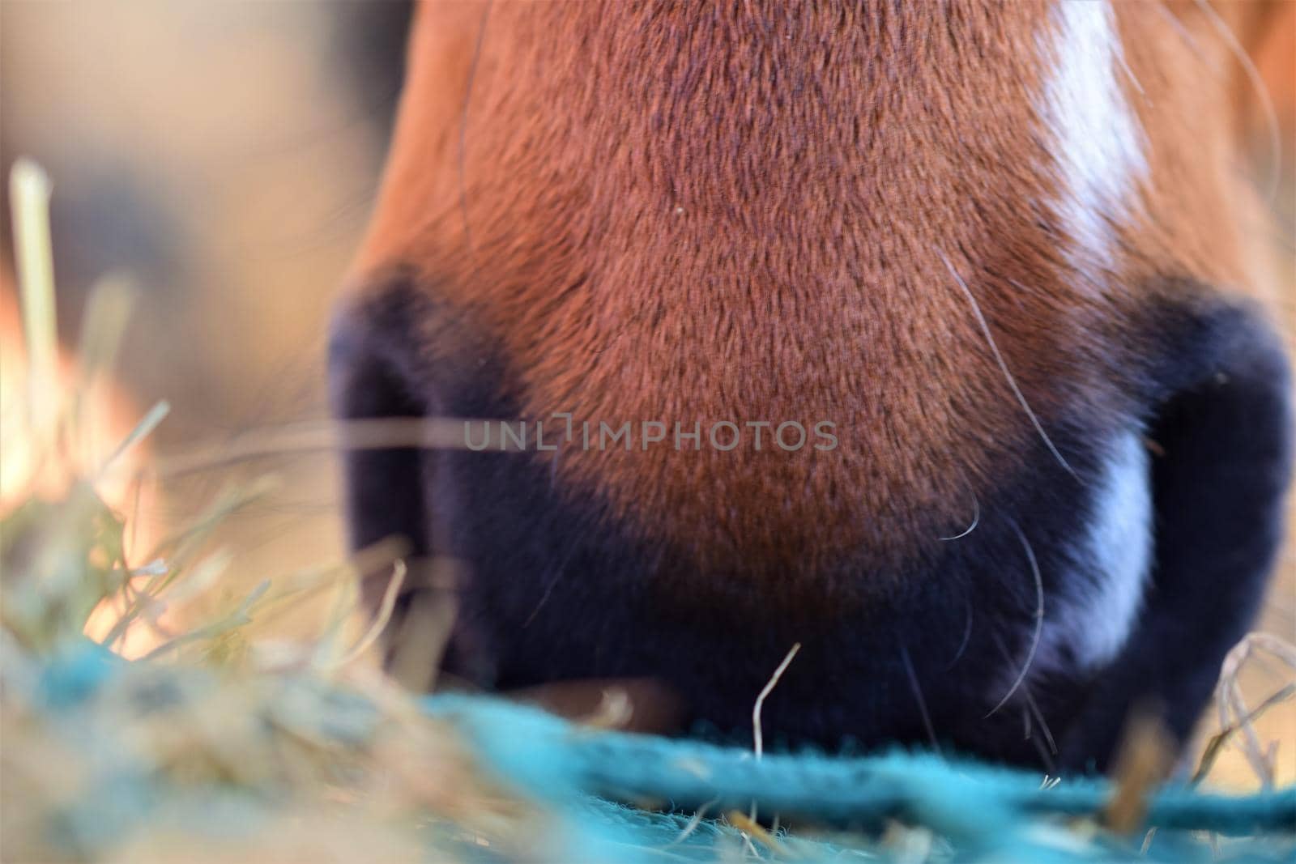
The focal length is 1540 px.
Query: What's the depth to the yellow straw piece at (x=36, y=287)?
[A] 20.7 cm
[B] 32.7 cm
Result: [A] 20.7 cm
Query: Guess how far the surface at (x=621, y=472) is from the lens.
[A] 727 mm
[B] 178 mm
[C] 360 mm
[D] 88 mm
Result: [B] 178 mm
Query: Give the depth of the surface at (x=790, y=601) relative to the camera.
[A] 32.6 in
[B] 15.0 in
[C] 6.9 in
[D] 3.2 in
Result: [C] 6.9 in
